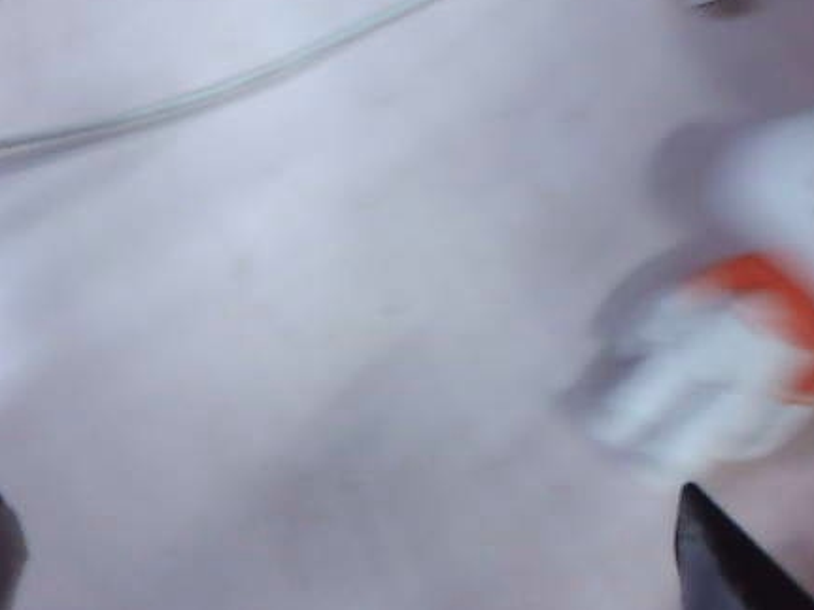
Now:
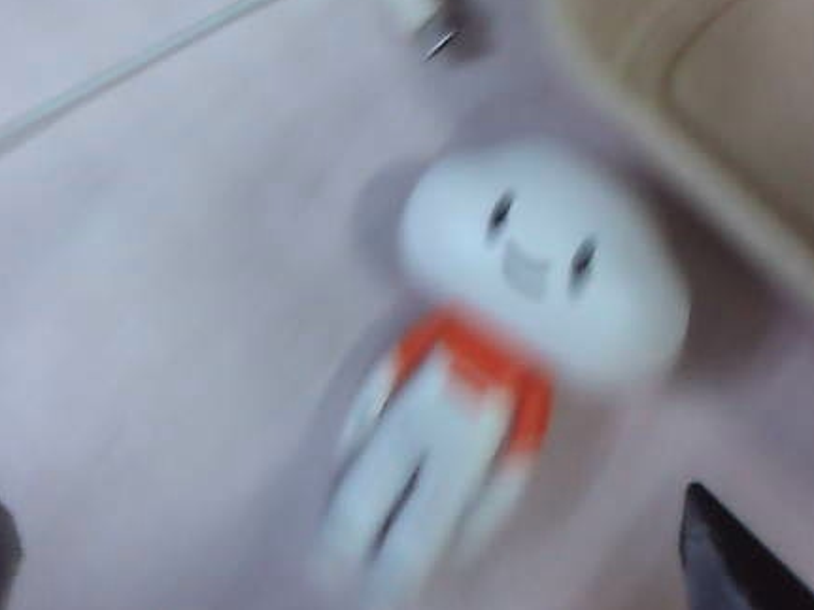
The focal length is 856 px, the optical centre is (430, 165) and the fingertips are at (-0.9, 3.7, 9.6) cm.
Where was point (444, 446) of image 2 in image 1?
[730, 370]
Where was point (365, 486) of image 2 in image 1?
[644, 391]
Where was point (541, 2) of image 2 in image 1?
out of view
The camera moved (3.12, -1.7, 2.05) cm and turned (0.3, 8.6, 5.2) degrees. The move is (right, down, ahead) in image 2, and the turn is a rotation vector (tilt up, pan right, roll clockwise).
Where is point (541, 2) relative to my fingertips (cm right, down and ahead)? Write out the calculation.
Same point in image 1: out of view, so can't triangulate
Estimated depth ~ 15.7 cm
Right of the camera = (x - centre x) * depth / focal length = (541 - 430) * 15.7 / 856 = 2.0 cm
Down from the camera = (y - centre y) * depth / focal length = (2 - 165) * 15.7 / 856 = -3.0 cm
From the fingertips = (right, down, depth) - fingertips = (2.0, -3.0, 15.7) - (-0.9, 3.7, 9.6) = (2.9, -6.7, 6.1) cm
Is that point where the fingertips would close? no
